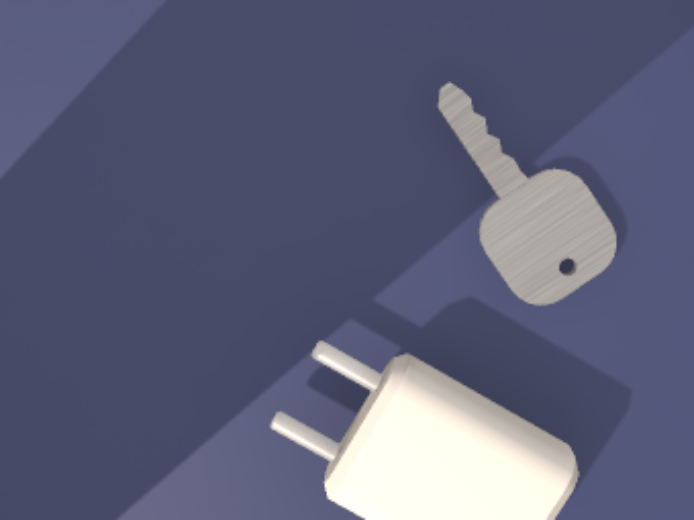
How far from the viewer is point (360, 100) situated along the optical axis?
21.4cm

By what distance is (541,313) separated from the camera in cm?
21.8

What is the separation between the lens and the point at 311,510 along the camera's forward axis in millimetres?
227

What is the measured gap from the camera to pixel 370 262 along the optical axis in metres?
0.219

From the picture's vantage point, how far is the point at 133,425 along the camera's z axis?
0.227 metres

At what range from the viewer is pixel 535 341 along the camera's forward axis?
0.219m

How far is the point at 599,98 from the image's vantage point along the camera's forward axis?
0.211 meters

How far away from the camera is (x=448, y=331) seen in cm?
22.0

